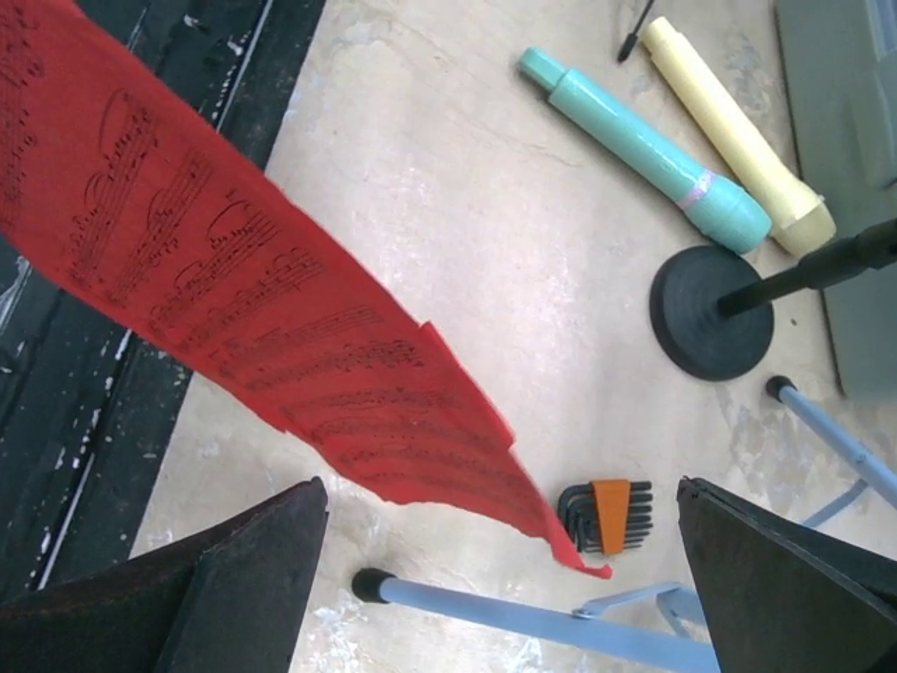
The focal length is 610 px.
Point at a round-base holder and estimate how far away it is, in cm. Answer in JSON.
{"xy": [712, 344], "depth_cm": 46.7}
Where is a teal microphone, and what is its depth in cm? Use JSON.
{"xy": [712, 199], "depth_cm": 47.1}
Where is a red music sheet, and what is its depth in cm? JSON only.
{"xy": [114, 188], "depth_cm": 17.9}
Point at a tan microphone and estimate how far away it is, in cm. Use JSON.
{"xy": [803, 225], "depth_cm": 49.0}
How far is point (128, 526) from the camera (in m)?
0.34
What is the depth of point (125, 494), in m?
0.34
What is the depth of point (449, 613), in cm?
31.6
